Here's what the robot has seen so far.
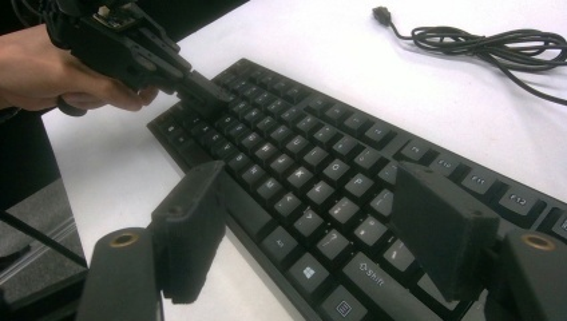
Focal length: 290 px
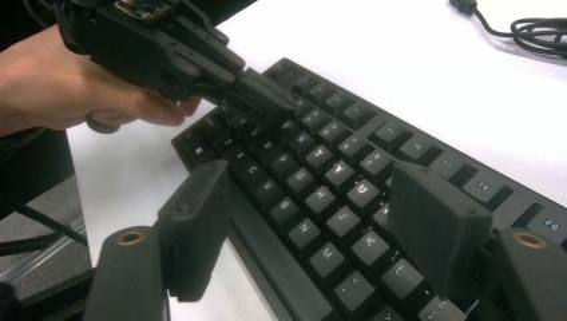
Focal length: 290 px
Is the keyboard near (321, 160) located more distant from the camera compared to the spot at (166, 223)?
Yep
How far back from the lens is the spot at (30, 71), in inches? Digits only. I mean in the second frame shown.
6.9
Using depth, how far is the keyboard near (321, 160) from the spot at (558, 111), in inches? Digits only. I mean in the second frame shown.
5.8
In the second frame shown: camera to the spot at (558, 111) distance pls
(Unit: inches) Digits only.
6.9
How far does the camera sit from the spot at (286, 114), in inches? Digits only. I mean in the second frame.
7.5
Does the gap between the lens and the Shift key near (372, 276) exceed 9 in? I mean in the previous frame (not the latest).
Nope
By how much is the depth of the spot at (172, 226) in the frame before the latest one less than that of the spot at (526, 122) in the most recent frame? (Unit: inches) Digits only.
4.4
